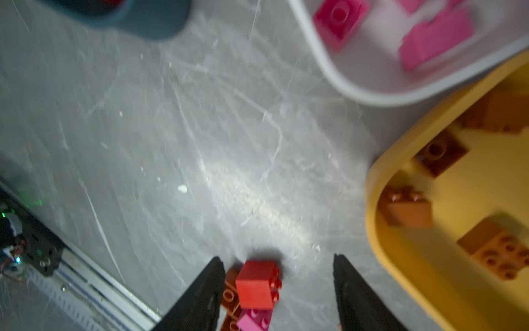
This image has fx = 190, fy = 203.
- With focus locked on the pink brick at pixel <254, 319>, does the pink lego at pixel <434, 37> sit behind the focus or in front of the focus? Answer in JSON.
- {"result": "in front of the focus"}
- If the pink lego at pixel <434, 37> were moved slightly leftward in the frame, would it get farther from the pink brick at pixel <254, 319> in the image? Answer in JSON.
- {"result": "no"}
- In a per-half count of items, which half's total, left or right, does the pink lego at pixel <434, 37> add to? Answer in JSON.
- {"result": "right"}
